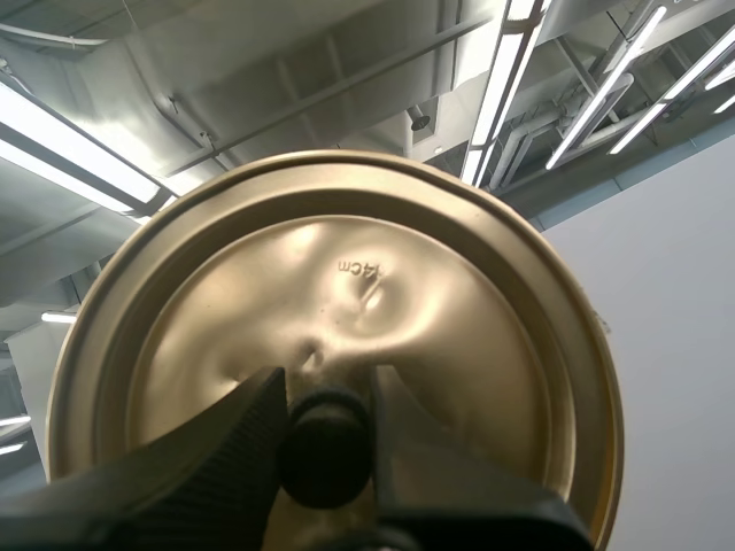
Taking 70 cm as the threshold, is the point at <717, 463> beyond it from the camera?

no

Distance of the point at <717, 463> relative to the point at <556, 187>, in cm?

413.4 cm

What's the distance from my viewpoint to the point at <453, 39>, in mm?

1665 mm

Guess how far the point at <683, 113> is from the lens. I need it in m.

3.954 m

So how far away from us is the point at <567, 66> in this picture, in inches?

103.5 in

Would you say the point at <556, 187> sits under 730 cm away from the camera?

yes

